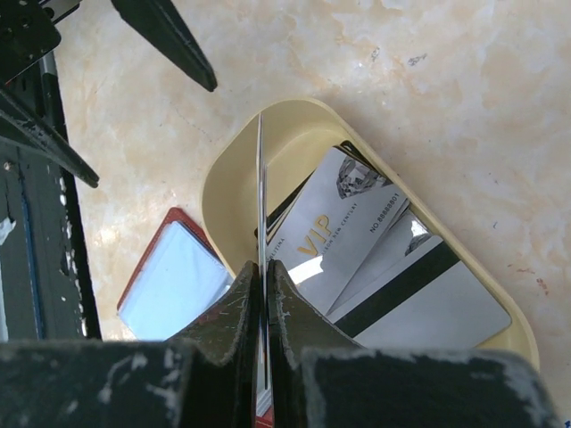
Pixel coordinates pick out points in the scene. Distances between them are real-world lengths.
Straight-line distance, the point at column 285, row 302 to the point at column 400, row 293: 5 inches.
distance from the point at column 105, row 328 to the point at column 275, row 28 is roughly 11 inches
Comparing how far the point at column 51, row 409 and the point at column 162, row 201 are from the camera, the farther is the point at column 162, row 201.
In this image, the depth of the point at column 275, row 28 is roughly 11 inches.
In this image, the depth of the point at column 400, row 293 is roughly 8 inches.
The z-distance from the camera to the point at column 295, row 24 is 10 inches.
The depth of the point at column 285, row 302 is 4 inches.
